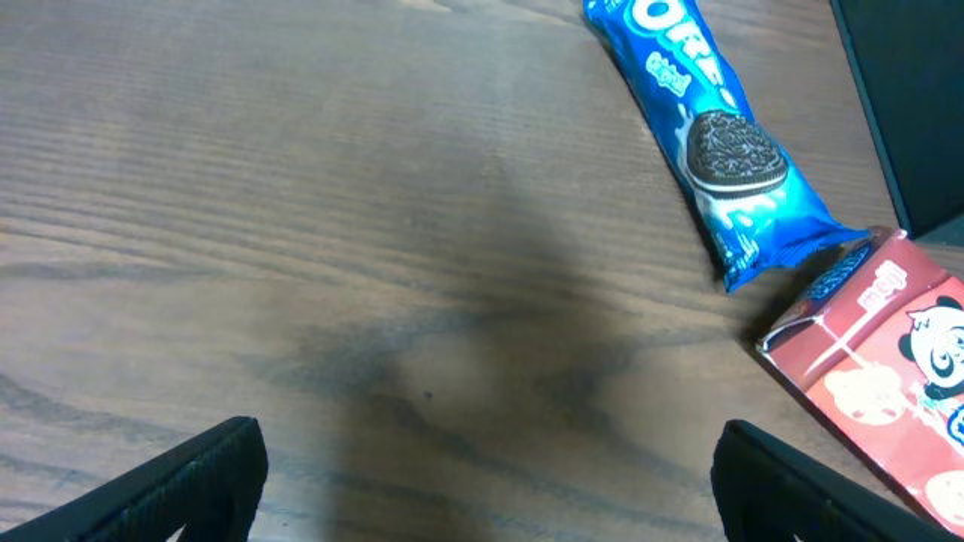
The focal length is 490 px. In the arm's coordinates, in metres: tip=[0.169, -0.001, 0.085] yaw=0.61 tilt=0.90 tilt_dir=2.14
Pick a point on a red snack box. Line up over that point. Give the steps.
Red snack box: pixel (883, 369)
Where the gripper would land: (465, 473)
Gap right in the image ≈ 0.146 m
Gap up in the image ≈ 0.035 m
Image right, in the arm's axes = (cos(yaw), sin(yaw)) = (cos(0.61), sin(0.61)) = (0.820, 0.573)
Image up, in the arm's axes = (-sin(yaw), cos(yaw)) = (-0.573, 0.820)
Move = gap right · image right + gap up · image up = 0.146 · (0.820, 0.573) + 0.035 · (-0.573, 0.820) = (0.100, 0.112) m
Goal = tip + move = (0.169, -0.001) + (0.100, 0.112) = (0.269, 0.111) m
Length of the move = √(0.100² + 0.112²) = 0.150 m
Lined up to begin with (within 0.02 m)? 0.150 ≥ 0.02, so no
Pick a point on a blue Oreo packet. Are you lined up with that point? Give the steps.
Blue Oreo packet: pixel (708, 136)
Where the gripper would land: (465, 473)
Gap right in the image ≈ 0.100 m
Gap up in the image ≈ 0.134 m
Image right, in the arm's axes = (cos(yaw), sin(yaw)) = (cos(0.61), sin(0.61)) = (0.820, 0.573)
Image up, in the arm's axes = (-sin(yaw), cos(yaw)) = (-0.573, 0.820)
Move = gap right · image right + gap up · image up = 0.100 · (0.820, 0.573) + 0.134 · (-0.573, 0.820) = (0.005, 0.167) m
Goal = tip + move = (0.169, -0.001) + (0.005, 0.167) = (0.174, 0.166) m
Length of the move = √(0.005² + 0.167²) = 0.167 m
Lined up (within 0.02 m)? 0.167 ≥ 0.02, so no
